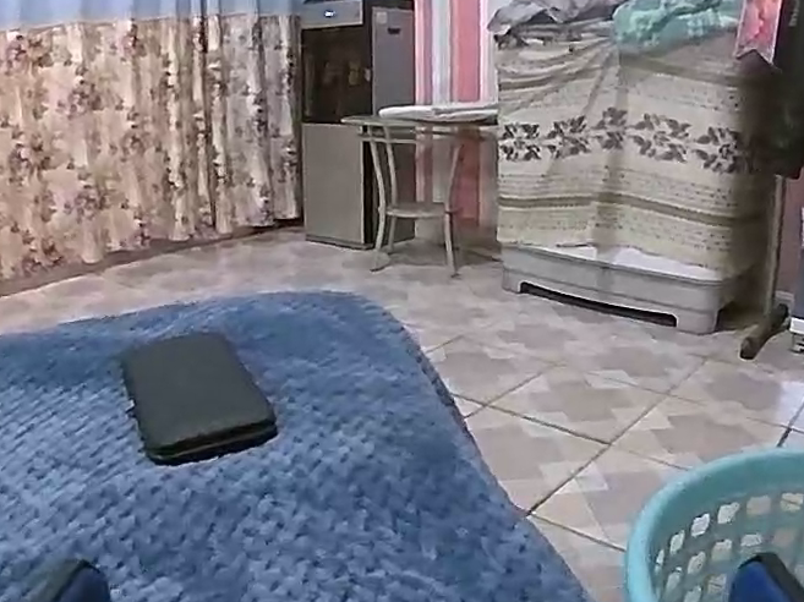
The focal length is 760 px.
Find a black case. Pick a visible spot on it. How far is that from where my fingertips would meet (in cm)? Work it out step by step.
Where the fingertips would meet: at (423, 546), depth: about 12.9 cm
Black case: at (192, 394), depth: about 46.8 cm
Forward = object depth - fingertip depth = 46.8 - 12.9 = 33.9 cm
Right of the fingertips: about -14.4 cm
Down from the fingertips: about -0.1 cm
Straight-line distance = sqrt(forward^2 + right^2 + down^2) = sqrt(33.9^2 + (-14.4)^2 + (-0.1)^2) = 36.8 cm
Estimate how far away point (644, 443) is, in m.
1.468
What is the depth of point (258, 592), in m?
0.312
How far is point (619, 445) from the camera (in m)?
1.456
